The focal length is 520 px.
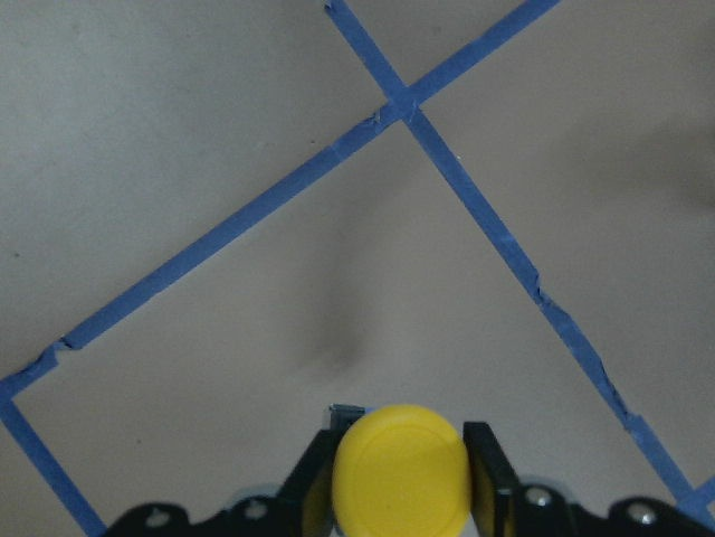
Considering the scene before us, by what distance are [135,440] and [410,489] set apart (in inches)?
6.50

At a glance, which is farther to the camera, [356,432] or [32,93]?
[32,93]

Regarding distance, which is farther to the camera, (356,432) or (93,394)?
(93,394)

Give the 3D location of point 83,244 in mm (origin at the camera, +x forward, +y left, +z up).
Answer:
(247, 134, 10)

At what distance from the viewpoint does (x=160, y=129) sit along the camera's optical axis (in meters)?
0.246

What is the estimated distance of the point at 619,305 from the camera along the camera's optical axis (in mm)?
248

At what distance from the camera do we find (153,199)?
9.70 inches

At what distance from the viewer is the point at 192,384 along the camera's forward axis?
0.248 meters

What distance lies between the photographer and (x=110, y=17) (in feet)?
0.804

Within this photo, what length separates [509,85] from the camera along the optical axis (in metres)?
0.246

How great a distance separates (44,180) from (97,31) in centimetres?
7.5

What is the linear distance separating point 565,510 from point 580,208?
0.560 ft

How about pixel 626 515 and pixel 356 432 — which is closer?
pixel 626 515

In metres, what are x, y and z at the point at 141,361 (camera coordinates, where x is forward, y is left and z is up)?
(0.248, 0.107, -0.046)

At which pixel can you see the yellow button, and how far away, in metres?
(402, 469), 0.141 metres

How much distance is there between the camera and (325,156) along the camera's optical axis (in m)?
0.246

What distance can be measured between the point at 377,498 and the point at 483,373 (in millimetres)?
123

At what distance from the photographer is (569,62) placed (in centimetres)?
24.6
